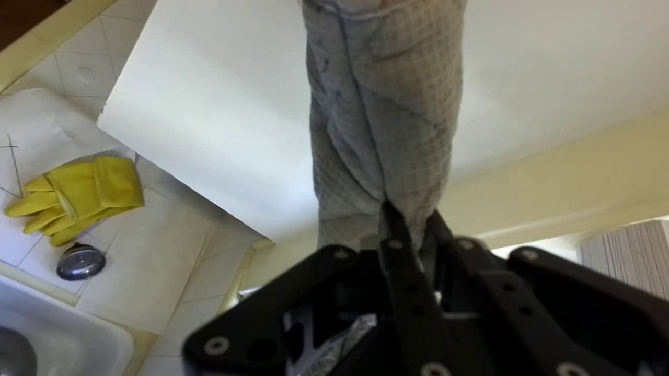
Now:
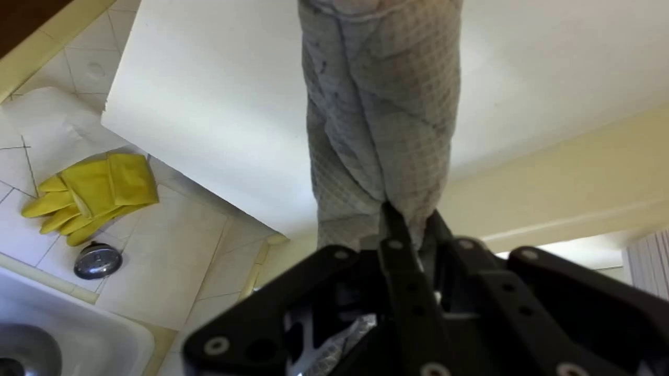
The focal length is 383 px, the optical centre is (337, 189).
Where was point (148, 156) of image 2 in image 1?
[136, 160]
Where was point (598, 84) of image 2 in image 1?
[560, 105]
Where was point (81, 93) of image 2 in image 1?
[70, 95]
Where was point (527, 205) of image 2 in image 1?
[499, 210]
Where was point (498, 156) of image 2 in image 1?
[474, 166]
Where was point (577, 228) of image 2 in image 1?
[541, 231]
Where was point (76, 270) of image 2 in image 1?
[58, 271]
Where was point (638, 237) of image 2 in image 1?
[589, 238]
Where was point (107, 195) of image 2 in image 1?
[94, 197]
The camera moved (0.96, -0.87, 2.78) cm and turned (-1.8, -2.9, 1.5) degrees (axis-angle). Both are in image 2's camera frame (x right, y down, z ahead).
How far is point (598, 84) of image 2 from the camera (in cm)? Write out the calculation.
In image 1: (560, 105)
Lens distortion: small
With the camera's turn undone = (560, 105) rotated by (1.8, 2.9, -1.5) degrees = (586, 83)
Shift in x = 586 - 598 = -12 px
Pixels from centre = 586 - 337 = 249 px
Depth = (focal length * move right - pixels from centre * move ahead) / shift = (383 * 0.96 - 249 * 2.78) / (-12) = (367.68 - 692.22) / (-12) = -324.54 / (-12) = 27.0 cm
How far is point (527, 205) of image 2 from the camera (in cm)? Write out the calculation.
In image 1: (499, 210)
Lens distortion: small
With the camera's turn undone = (499, 210) rotated by (1.8, 2.9, -1.5) degrees = (523, 194)
Shift in y = 194 - 205 = -11 px
Pixels from centre = 194 - 189 = 5 px
Depth = (focal length * move down - pixels from centre * move ahead) / shift = (383 * (-0.87) - 5 * 2.78) / (-11) = (-333.21 - 13.9) / (-11) = -347.11 / (-11) = 31.6 cm
